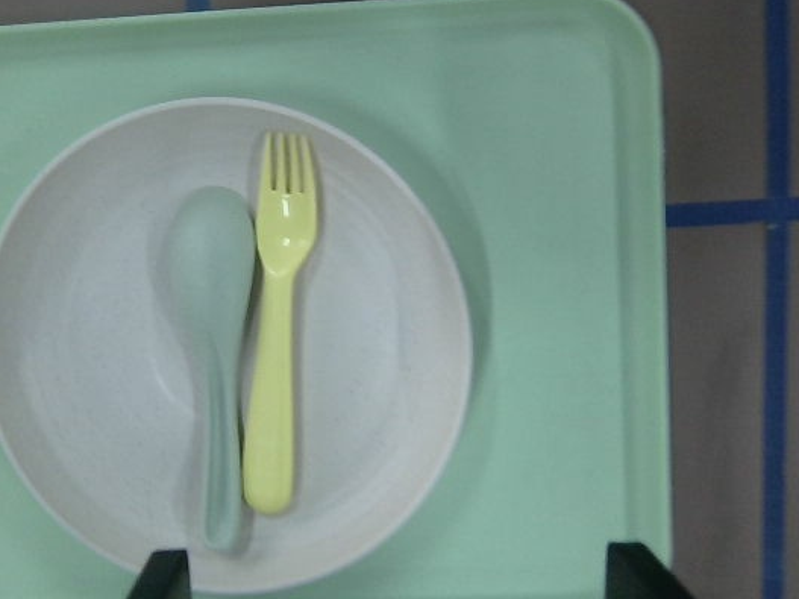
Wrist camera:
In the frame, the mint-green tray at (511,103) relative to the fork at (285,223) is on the right.
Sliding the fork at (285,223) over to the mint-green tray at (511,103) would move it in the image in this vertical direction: up.
